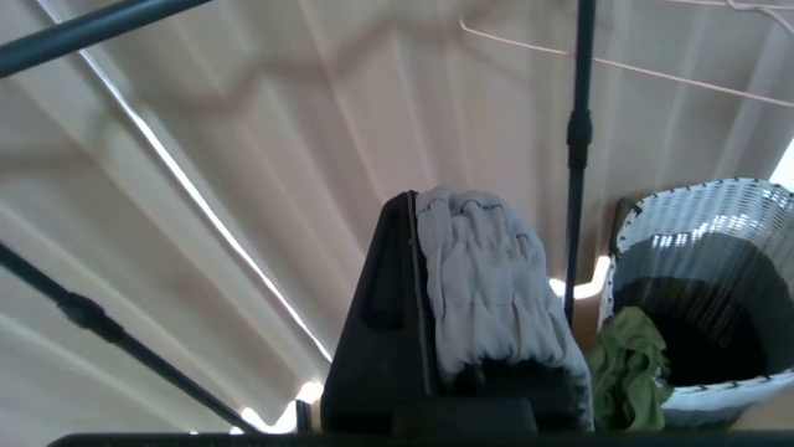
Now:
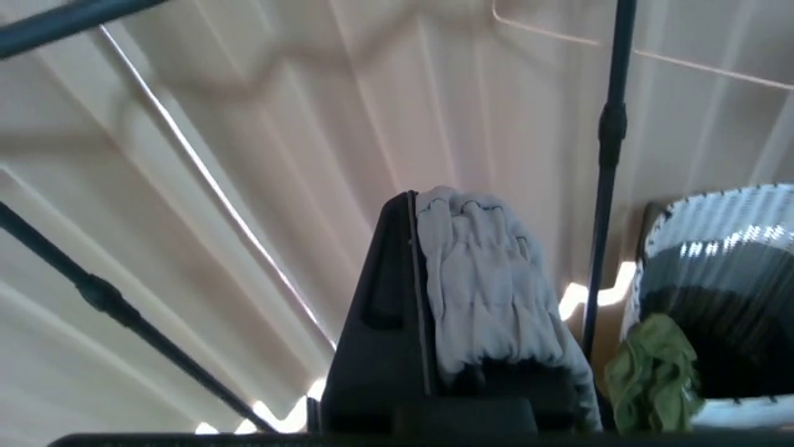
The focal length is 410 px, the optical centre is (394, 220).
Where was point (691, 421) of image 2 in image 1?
[662, 407]
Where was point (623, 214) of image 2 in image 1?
[597, 208]
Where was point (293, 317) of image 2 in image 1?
[279, 323]
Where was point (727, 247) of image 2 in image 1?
[695, 239]
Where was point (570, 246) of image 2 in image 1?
[547, 243]
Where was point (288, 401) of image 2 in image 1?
[277, 406]
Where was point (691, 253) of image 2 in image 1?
[662, 246]
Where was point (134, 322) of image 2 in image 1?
[118, 337]
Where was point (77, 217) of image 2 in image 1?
[57, 235]
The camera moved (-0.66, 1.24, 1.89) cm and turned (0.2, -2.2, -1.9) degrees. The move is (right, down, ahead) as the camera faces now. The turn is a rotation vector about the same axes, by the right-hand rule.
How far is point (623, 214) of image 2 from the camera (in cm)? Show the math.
Match in image 1: (597, 208)
Lens distortion: small
Corrected for the turn = (597, 208) rotated by (-0.2, 2.2, 1.9) degrees = (617, 216)
Disparity in x = 617 − 623 = -6 px, too small to triangulate
Estimated depth ≈ 102.2 cm
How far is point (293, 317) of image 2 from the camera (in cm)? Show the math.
Match in image 1: (279, 323)
Lens distortion: small
Corrected for the turn = (279, 323) rotated by (-0.2, 2.2, 1.9) degrees = (292, 320)
Disparity in y = 320 − 317 = 3 px, too small to triangulate
Estimated depth ≈ 94.8 cm
